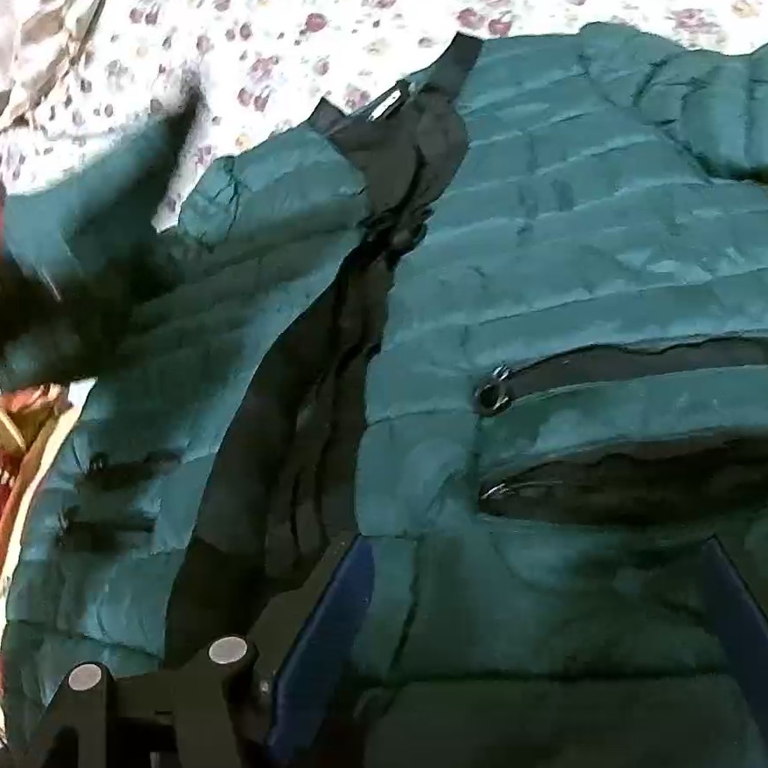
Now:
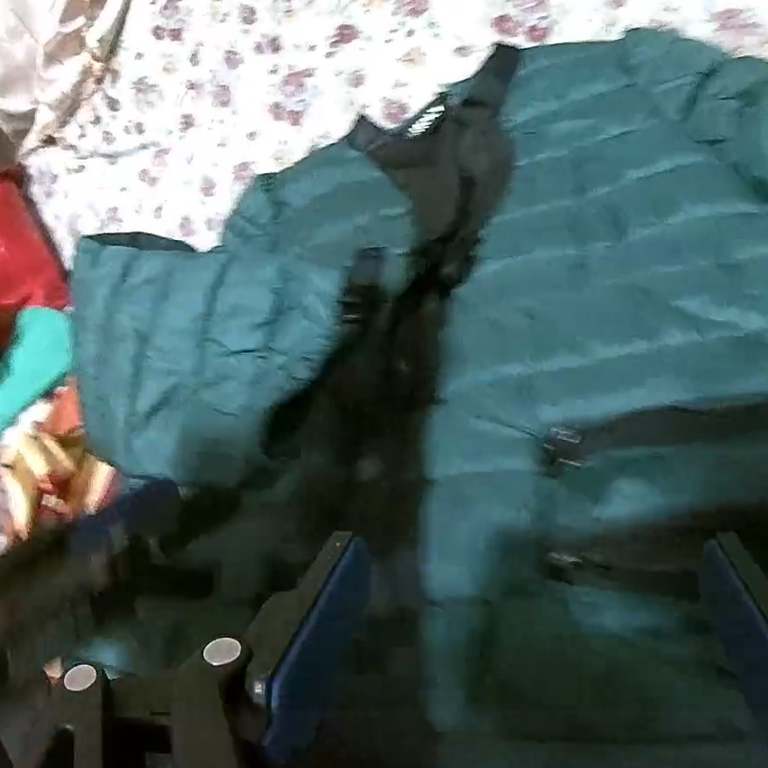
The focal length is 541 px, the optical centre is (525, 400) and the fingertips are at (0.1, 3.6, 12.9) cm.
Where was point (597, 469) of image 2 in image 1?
[533, 406]
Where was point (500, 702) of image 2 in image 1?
[435, 639]
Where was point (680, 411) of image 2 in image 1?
[618, 351]
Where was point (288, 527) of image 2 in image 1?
[227, 470]
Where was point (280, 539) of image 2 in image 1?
[217, 479]
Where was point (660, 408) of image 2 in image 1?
[597, 348]
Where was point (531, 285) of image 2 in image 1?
[478, 248]
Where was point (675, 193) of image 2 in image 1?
[624, 168]
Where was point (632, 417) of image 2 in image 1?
[569, 356]
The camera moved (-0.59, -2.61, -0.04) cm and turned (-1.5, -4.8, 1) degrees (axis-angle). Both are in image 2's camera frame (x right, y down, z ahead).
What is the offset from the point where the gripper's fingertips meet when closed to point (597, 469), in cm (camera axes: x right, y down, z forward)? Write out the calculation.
Same point in image 1: (533, 406)
Lens distortion: small
Corrected for the turn = (533, 406) rotated by (1.5, 4.8, -1) degrees = (578, 391)
Parallax in y = 391 − 469 = -78 px
Pixels from centre = 391 − 400 = -9 px
Depth = (focal length × move down − pixels from centre × move ahead) ÷ parallax = (541 × (-2.61) − (-9) × (-0.04)) ÷ (-78) = (-1412.01 − 0.36) ÷ (-78) = -1412.37 ÷ (-78) = 18.1 cm
Right of the camera = (x − centre x) × depth ÷ focal length = (597 − 525) × 18.1 ÷ 541 = 2.4 cm
Down from the camera = (y − centre y) × depth ÷ focal length = (469 − 400) × 18.1 ÷ 541 = 2.3 cm
From the fingertips = (right, down, depth) − fingertips = (2.4, 2.3, 18.1) − (0.1, 3.6, 12.9) = (2.3, -1.3, 5.2) cm
Between the fingers? no
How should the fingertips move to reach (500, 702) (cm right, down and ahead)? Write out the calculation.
Same point in image 1: (435, 639)
Lens distortion: too large to triangulate
Depth ≈ 14.5 cm
Right of the camera ≈ -0.8 cm
Down from the camera ≈ 9.1 cm
From the fingertips = (right, down, depth) − fingertips = (-0.8, 9.1, 14.5) − (0.1, 3.6, 12.9) = (-0.9, 5.5, 1.6) cm
Between the fingers? no
